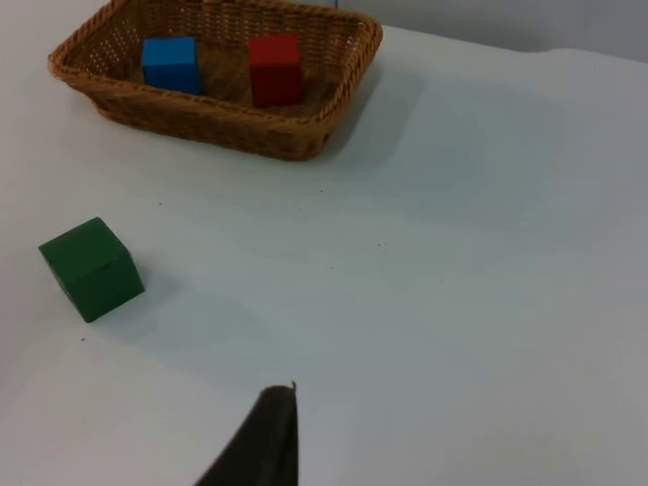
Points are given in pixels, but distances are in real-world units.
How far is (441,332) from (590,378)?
0.10 m

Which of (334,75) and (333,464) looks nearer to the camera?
(333,464)

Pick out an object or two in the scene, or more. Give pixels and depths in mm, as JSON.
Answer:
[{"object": "green cube", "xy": [92, 267], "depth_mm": 445}, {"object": "basket", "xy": [218, 126], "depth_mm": 570}]

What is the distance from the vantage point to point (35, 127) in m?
0.63

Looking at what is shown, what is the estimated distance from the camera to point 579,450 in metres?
0.40

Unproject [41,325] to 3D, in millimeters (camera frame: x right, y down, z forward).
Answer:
(-213, 49, 471)

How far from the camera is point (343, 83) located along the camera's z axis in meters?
0.56

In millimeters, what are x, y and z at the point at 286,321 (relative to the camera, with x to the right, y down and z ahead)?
(-28, 46, 468)

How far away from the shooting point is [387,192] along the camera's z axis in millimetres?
558

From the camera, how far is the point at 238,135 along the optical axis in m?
0.57

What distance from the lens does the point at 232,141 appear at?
23.11 inches

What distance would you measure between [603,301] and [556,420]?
114mm

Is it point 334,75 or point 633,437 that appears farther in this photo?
point 334,75

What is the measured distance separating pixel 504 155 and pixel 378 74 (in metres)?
0.18

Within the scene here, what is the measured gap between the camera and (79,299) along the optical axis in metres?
0.45

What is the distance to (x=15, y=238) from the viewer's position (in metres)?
0.53

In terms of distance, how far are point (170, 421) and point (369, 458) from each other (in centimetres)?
13.4
